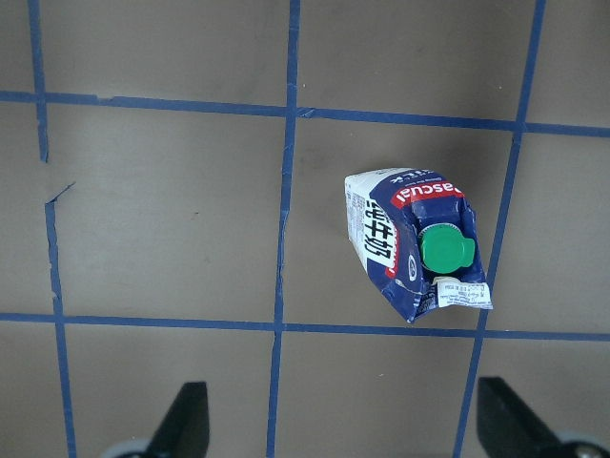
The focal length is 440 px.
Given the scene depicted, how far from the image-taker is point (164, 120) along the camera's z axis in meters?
0.443

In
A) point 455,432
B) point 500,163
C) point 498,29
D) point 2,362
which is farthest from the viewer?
point 455,432

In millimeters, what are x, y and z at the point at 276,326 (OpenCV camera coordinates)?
(-35, 112, 509)

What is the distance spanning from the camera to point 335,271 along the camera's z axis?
0.494 metres

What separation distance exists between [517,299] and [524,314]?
23mm

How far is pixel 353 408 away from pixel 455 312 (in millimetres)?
171

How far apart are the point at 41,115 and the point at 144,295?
21.0cm

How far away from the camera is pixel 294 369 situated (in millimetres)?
525

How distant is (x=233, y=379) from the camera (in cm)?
52.5

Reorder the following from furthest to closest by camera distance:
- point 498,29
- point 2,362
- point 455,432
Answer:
point 455,432 > point 2,362 > point 498,29

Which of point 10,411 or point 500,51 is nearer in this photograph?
point 500,51

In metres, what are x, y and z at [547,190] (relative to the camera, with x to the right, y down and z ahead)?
(0.260, -0.042, 0.479)

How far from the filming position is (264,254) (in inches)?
19.09

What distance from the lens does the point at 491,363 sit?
53.5 cm

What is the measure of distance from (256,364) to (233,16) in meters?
0.375

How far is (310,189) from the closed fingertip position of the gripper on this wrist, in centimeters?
32.3

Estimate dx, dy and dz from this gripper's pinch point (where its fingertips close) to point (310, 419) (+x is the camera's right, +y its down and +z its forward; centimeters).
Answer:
(-0.8, 17.6, 38.5)

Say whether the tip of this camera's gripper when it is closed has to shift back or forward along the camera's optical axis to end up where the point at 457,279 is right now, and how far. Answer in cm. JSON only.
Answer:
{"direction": "forward", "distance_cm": 13.7}

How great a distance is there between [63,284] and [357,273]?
1.063 ft

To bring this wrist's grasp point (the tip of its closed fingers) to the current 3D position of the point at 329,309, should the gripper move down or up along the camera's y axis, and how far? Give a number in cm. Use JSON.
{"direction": "down", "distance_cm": 3.4}

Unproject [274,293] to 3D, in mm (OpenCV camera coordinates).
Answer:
(-36, 72, 498)

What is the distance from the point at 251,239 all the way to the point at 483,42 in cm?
30.8

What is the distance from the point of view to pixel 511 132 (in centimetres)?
46.1

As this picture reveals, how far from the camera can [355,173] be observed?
465 mm

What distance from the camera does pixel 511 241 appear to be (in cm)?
49.4

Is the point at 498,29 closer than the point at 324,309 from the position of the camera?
Yes

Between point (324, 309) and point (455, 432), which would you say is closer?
point (324, 309)
